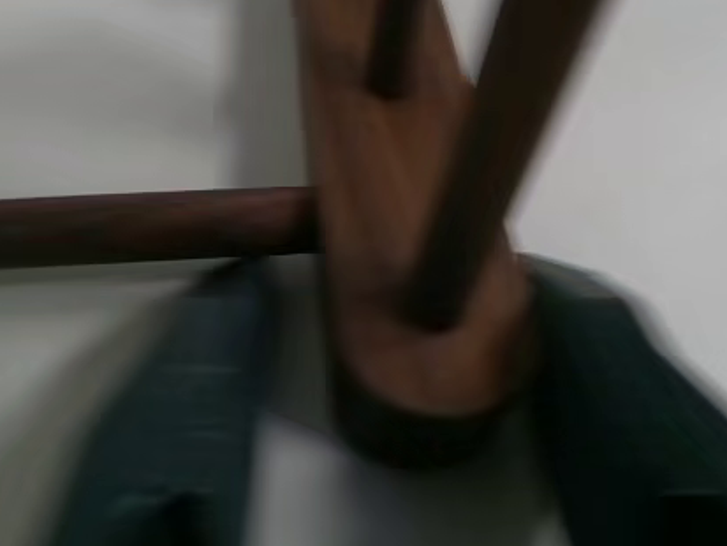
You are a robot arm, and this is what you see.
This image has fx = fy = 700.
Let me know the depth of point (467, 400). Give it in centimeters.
8.3
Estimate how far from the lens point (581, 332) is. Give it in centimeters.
8.1
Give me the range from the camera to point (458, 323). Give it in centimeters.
8.6
